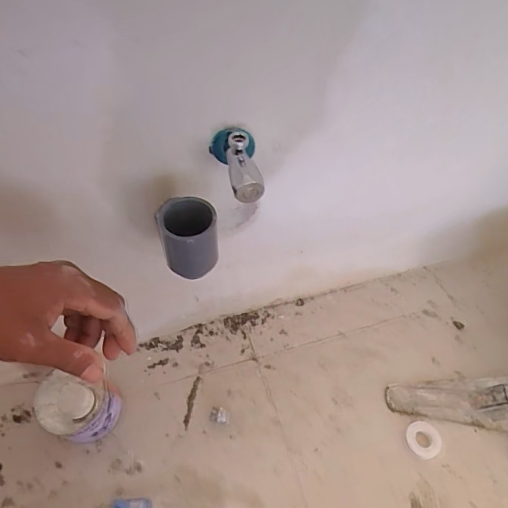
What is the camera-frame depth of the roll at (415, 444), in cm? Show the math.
Edge pixels: (423, 421), (423, 459)
Real size parallel to the image plane ~ 6.0 cm
Size in the image = 459 - 421 = 38 px
Focal length ~ 420 px
Depth = focal length * real size / size in the image = 420 * 6.0 / 38 = 66.3 cm
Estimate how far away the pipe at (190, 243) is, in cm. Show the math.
Edge pixels: (186, 196), (186, 279)
Real size parallel to the image plane ~ 8.7 cm
Size in the image = 279 - 196 = 83 px
Depth = focal length * real size / size in the image = 420 * 8.7 / 83 = 44.0 cm
